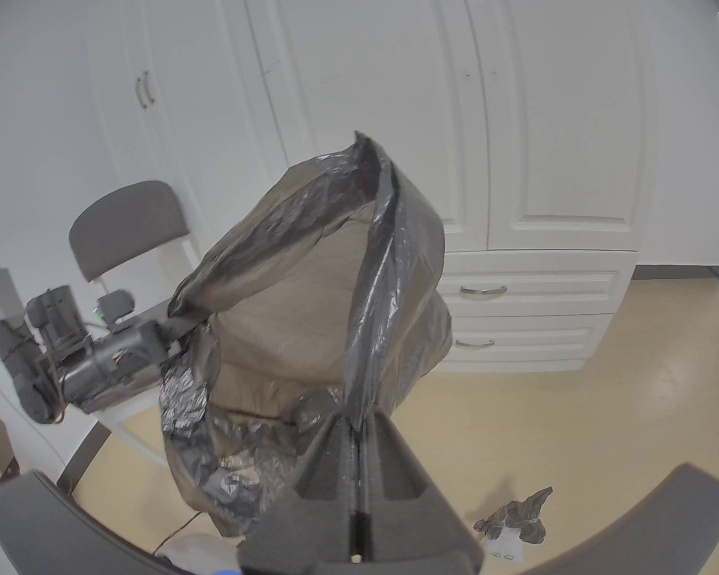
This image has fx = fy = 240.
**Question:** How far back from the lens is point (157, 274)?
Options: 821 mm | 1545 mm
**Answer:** 821 mm

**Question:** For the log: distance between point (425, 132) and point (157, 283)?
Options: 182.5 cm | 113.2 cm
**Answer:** 113.2 cm

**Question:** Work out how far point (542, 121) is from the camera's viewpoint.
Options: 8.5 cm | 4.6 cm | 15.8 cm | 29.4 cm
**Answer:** 29.4 cm

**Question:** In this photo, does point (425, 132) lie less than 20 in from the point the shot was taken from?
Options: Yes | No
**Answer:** Yes

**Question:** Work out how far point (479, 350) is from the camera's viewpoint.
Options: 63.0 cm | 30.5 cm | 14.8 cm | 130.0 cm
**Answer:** 63.0 cm

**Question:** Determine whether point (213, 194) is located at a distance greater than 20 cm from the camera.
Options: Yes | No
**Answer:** Yes

